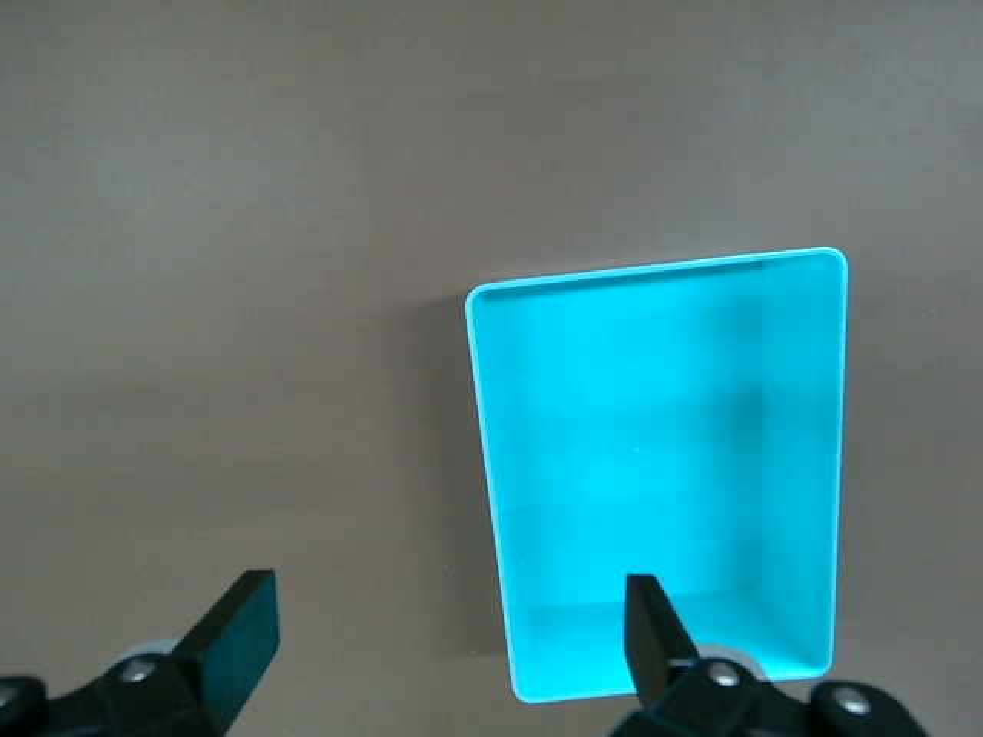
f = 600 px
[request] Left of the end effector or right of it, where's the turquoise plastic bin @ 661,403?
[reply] right
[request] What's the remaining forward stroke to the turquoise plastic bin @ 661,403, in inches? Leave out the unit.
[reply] 13.1
